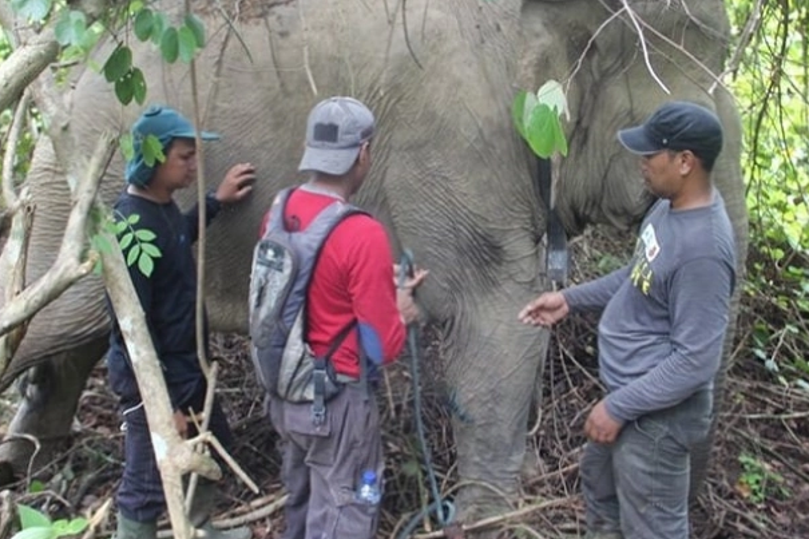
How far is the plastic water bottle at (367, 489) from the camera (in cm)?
439.1
